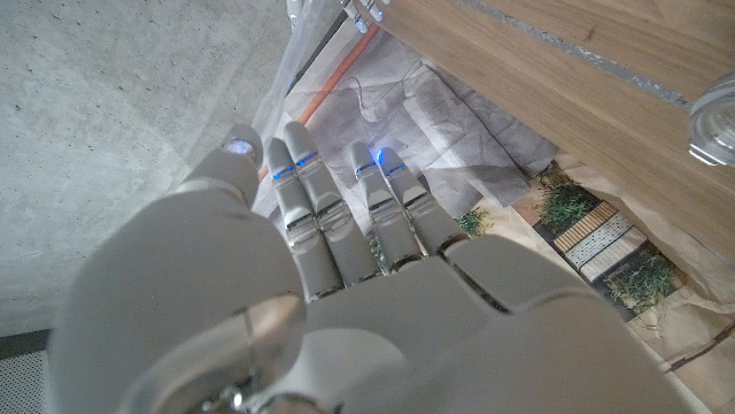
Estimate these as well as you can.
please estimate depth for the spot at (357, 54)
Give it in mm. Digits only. 829
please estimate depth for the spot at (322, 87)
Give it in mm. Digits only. 871
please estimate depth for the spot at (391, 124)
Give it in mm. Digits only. 729
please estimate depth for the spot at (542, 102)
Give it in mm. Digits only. 465
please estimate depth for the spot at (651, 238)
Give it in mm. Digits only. 464
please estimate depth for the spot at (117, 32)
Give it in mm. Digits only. 602
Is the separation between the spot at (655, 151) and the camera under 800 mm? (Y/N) Y.
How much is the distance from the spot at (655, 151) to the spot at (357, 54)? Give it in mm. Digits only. 742
